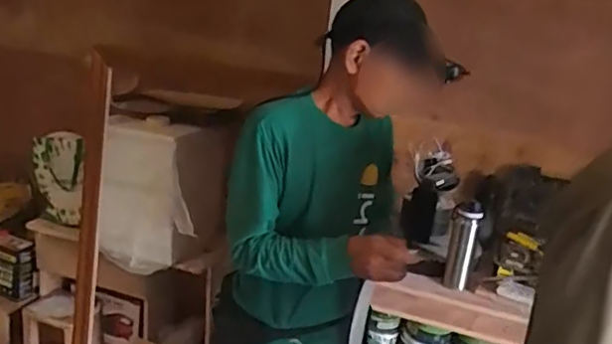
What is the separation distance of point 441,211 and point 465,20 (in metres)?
0.612

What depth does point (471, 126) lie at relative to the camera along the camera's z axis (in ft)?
6.394

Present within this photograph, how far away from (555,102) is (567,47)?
0.188 m

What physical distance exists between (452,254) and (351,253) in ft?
2.473

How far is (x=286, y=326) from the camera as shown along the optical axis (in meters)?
1.233

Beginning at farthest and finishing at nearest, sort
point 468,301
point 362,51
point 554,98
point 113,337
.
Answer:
1. point 113,337
2. point 554,98
3. point 468,301
4. point 362,51

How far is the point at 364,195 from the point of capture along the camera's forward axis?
1.214 meters

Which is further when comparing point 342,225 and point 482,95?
point 482,95

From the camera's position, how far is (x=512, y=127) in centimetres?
193.2

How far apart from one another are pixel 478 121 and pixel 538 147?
0.220 metres

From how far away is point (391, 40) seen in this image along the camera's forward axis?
1074 millimetres

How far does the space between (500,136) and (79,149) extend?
1.573 meters

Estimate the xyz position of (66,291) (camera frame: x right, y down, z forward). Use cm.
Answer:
(-103.6, 51.7, 241.6)

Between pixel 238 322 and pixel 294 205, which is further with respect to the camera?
pixel 238 322

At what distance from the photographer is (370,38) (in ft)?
3.518

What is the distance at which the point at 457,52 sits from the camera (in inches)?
73.12

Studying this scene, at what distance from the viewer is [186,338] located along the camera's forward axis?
2.431 metres

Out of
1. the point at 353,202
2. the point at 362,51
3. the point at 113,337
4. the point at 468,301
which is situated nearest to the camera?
the point at 362,51

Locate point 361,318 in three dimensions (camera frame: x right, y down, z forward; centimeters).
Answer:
(12.4, 32.8, 125.4)

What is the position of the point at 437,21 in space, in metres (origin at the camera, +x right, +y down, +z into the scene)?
(0.419, -0.479, 1.779)

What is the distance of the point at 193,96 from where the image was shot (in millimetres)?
2165

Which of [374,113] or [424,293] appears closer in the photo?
[374,113]

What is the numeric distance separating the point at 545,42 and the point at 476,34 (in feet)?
0.753
